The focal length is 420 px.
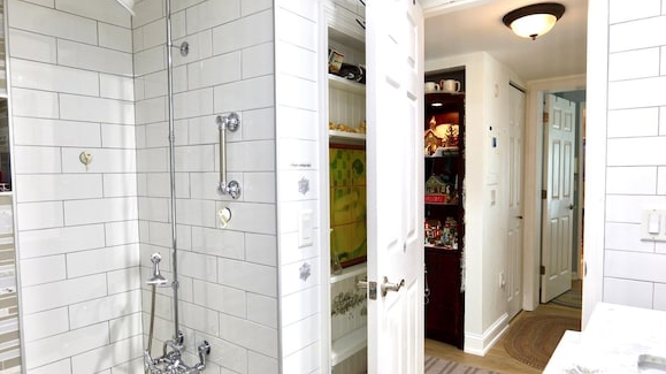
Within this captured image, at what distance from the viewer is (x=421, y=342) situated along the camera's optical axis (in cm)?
204

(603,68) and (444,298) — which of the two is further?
(444,298)

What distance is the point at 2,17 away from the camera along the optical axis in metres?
1.62

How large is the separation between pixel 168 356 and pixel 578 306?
3.89 m

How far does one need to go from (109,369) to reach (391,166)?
5.32ft

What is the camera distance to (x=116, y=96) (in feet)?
6.50

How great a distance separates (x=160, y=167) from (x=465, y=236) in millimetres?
2222

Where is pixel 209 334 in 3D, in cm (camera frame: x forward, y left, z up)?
(175, 51, -61)

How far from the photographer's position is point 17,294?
1.65 meters

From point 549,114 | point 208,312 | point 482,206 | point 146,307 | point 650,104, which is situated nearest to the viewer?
point 650,104

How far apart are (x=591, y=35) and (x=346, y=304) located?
4.69 feet

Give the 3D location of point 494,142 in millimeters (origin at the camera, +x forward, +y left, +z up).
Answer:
(3291, -1247, 347)

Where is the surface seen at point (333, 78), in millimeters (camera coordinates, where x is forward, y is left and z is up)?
(1762, 0, 446)

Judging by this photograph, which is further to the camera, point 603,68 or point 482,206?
point 482,206

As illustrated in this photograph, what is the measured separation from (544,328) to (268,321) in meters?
3.01

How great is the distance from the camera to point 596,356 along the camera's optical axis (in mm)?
927

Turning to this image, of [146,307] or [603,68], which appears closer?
[603,68]

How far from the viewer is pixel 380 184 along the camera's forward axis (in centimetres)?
137

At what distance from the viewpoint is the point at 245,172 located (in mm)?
1573

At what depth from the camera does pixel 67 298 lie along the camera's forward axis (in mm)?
1814

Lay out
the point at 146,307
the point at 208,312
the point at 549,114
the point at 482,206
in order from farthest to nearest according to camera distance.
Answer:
the point at 549,114, the point at 482,206, the point at 146,307, the point at 208,312

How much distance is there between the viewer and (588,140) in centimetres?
147

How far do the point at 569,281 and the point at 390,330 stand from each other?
4.07m
